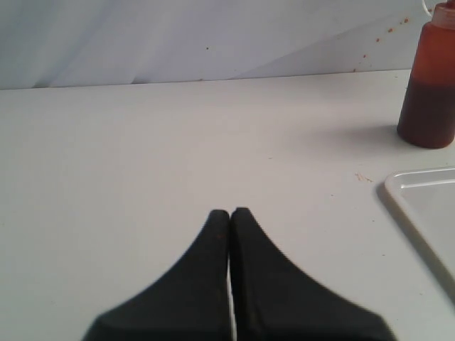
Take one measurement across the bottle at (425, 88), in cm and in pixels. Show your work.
Real span ≈ 15.3 cm
Edge pixels: (425, 23), (425, 148)
Apparent span = 148 - 23 = 125 px
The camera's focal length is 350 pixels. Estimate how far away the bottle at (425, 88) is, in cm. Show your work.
Depth = focal length * real span / apparent span = 350 * 15.3 / 125 = 42.8 cm
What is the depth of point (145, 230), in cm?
35.7
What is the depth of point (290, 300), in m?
0.07
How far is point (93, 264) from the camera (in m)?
0.33
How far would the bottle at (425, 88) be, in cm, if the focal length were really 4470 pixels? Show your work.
Depth = focal length * real span / apparent span = 4470 * 15.3 / 125 = 547.1 cm
